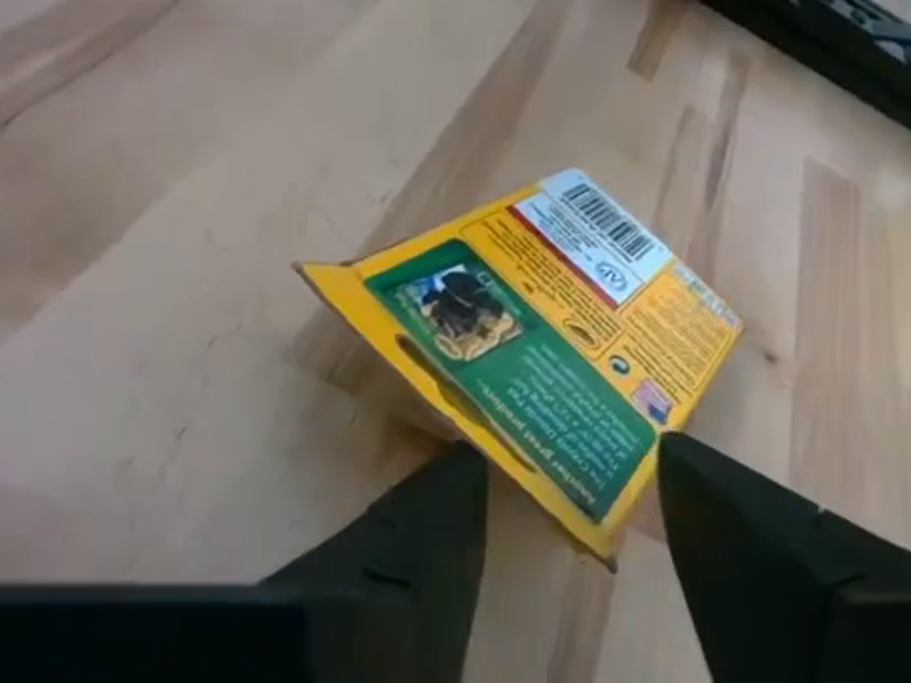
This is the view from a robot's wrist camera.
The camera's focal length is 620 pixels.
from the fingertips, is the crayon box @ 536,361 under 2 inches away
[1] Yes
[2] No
[1] Yes
